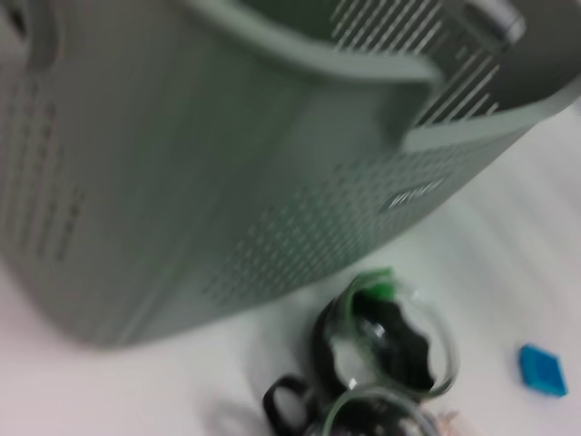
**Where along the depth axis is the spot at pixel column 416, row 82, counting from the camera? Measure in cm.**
about 15.3 centimeters

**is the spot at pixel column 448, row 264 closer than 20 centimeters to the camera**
nope

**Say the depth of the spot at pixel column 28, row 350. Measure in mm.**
about 250 millimeters

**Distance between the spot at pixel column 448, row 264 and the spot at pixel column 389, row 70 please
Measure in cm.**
about 33.0 centimeters

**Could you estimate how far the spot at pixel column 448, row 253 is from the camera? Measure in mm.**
about 454 millimeters

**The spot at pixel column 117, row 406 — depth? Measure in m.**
about 0.254 meters

